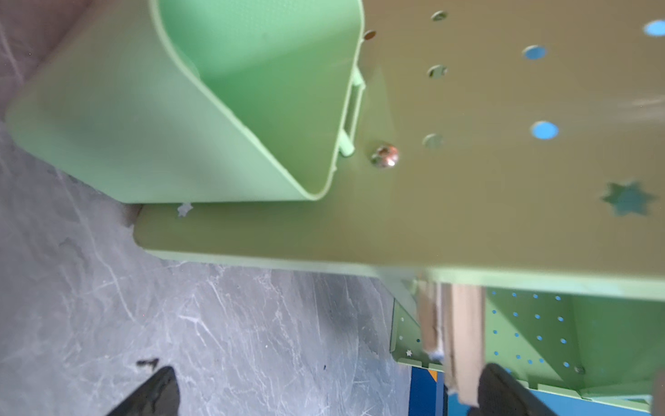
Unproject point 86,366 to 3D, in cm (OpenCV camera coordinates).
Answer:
(-10.3, 6.2, 12.7)

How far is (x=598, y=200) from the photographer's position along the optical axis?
7.5cm

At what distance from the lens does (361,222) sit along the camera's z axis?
98 mm

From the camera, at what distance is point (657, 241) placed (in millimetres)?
67

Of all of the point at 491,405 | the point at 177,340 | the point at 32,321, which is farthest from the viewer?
the point at 177,340

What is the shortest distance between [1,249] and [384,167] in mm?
136

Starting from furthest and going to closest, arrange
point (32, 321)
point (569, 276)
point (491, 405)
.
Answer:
point (32, 321), point (491, 405), point (569, 276)

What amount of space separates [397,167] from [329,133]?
0.03m

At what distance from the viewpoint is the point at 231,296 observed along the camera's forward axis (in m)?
0.20

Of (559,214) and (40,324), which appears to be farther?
(40,324)

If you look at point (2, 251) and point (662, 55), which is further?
point (2, 251)

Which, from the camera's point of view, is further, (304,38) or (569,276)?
(304,38)

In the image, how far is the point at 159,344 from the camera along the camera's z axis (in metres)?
0.16

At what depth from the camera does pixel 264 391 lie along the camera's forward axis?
23.0 centimetres

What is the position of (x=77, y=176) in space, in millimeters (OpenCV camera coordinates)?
(-96, -11, 115)

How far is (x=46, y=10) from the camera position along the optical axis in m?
0.12

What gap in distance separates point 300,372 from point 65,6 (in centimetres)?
27.4

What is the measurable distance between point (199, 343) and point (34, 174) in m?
0.11

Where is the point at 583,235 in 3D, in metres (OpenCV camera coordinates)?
(0.060, 0.006, 0.073)

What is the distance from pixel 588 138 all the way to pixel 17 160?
185mm

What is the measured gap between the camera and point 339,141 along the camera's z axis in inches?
4.11

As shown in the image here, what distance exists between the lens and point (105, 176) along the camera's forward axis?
4.31 inches
